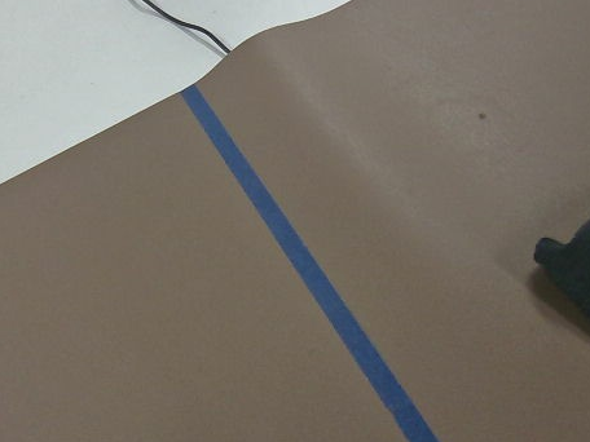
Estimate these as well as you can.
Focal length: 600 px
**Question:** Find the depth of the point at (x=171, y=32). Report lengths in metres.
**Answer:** 0.527 m.

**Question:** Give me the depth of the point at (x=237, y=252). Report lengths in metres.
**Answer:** 0.295 m.

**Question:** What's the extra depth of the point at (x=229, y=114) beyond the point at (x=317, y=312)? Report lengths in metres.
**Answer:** 0.061 m.

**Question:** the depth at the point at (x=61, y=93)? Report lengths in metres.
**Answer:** 0.507 m.

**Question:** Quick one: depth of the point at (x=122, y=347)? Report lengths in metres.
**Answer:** 0.280 m.

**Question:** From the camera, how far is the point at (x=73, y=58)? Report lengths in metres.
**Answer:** 0.527 m.

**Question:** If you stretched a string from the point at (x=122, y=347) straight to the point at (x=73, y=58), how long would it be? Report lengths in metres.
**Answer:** 0.341 m.

